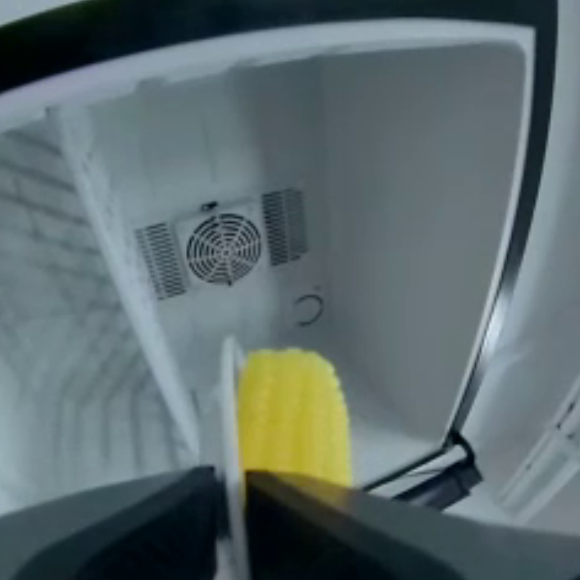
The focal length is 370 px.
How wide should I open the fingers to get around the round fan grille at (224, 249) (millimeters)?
Around 81mm, I'd say.

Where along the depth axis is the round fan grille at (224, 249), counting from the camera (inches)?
15.1in or so.

